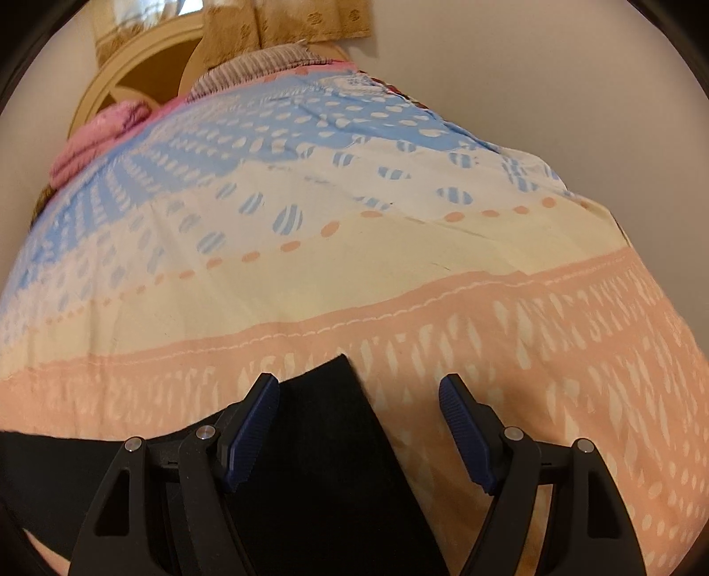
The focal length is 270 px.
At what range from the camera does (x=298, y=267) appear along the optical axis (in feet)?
0.664

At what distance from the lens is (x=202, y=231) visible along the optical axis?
0.250 metres

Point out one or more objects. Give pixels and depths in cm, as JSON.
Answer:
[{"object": "bedspread", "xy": [354, 265], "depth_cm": 19.4}, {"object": "pants", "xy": [319, 443], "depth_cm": 12.8}]

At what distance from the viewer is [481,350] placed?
143 millimetres

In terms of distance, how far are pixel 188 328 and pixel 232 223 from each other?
11.9 centimetres

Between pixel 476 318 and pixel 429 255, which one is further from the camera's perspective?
pixel 429 255

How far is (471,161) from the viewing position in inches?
10.81

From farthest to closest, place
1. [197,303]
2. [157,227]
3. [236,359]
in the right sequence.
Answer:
[157,227] > [197,303] > [236,359]

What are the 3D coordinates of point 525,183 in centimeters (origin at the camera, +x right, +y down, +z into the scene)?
(18.9, -13.7, 24.0)

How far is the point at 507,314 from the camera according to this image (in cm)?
15.3

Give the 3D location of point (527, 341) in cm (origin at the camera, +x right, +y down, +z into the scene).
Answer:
(10.3, 2.2, 14.1)

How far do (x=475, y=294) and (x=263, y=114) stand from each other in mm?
566

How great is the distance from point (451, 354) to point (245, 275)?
0.166 meters

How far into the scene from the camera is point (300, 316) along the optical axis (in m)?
0.178

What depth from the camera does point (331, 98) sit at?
19.05 inches

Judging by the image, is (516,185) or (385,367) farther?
(516,185)

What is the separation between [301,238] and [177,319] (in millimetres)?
128

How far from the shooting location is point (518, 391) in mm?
125
